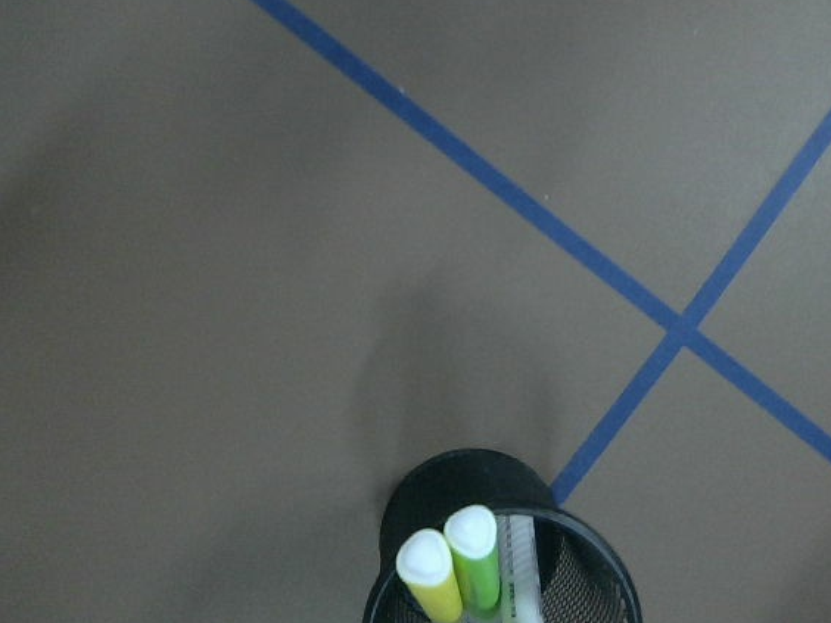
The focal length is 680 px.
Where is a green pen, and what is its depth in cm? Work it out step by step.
Position in the image: (478, 563)
Edge pixels: (456, 573), (499, 569)
Size in pixels = sqrt((499 - 456)^2 + (573 - 569)^2) = 43 px
Real size: about 1.2 cm
Depth = focal length * real size / size in pixels = 680 * 1.2 / 43 = 19.0 cm
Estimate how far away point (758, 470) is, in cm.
29.2
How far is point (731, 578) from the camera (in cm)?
29.0
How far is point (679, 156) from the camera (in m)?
0.29
